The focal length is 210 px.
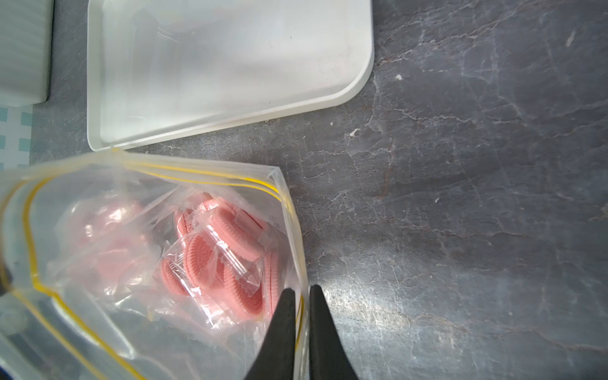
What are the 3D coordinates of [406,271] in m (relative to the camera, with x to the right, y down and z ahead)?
(0.076, 0.058, 0.150)

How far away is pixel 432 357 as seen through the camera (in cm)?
14.2

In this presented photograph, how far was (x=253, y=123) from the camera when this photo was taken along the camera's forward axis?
0.211 meters

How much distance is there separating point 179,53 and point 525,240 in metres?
0.352

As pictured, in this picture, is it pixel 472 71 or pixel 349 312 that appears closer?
pixel 472 71

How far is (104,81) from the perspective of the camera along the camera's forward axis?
32.3 cm

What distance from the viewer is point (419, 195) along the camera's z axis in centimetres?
14.8

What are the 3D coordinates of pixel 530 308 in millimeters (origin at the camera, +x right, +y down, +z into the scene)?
(134, 67, 123)

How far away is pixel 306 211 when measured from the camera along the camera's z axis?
18.4 cm

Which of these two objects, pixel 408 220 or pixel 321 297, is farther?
pixel 408 220

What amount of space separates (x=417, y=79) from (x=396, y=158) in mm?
53

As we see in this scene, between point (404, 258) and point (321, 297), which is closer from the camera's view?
point (321, 297)

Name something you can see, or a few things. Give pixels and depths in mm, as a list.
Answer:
- tray [230, 65]: 219 mm

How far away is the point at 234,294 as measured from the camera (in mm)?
161

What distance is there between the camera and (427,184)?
0.147m

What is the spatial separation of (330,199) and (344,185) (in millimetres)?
16

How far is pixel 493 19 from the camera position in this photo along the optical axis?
0.437 ft
